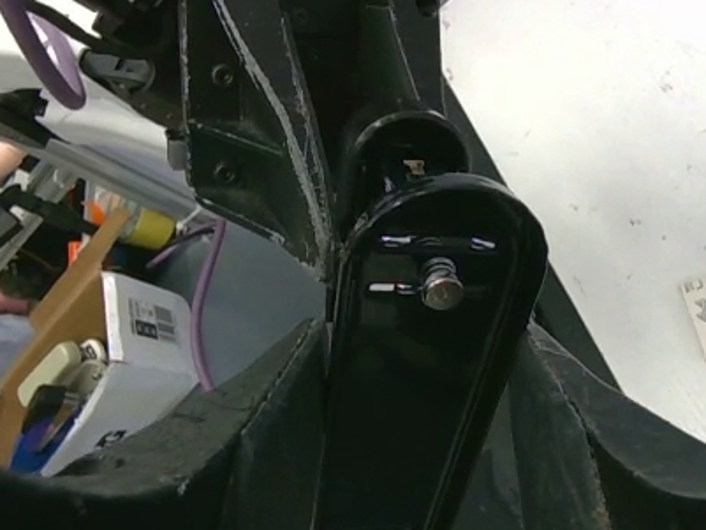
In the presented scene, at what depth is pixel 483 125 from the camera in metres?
0.593

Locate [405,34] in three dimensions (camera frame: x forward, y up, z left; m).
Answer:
(0.197, 0.066, -0.015)

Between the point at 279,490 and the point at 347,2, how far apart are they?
16.3cm

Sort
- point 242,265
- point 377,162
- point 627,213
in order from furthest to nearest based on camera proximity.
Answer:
point 242,265
point 627,213
point 377,162

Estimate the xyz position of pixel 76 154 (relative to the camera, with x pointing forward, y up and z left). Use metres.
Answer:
(0.766, 0.118, 0.290)

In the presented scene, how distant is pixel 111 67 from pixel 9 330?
253.6 cm

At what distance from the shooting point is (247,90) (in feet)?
0.687

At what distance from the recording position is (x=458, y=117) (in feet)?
2.043

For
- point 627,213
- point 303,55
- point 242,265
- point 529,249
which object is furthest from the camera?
point 242,265

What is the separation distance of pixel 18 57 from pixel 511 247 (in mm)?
398

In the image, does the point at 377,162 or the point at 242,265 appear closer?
the point at 377,162

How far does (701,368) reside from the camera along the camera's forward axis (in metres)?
0.379

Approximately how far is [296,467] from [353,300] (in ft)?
0.096

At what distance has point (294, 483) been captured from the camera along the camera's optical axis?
11.6 cm

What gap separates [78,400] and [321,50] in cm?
65.6

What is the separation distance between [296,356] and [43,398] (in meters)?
0.709

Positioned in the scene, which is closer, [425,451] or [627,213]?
[425,451]

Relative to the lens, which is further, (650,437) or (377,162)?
(377,162)

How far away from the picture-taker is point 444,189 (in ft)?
0.373

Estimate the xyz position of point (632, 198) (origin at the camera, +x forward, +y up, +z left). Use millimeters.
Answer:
(455, 46, -191)

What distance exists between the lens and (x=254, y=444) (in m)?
0.089

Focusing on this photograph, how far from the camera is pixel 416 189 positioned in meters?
0.115

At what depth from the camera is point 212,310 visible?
0.795 meters
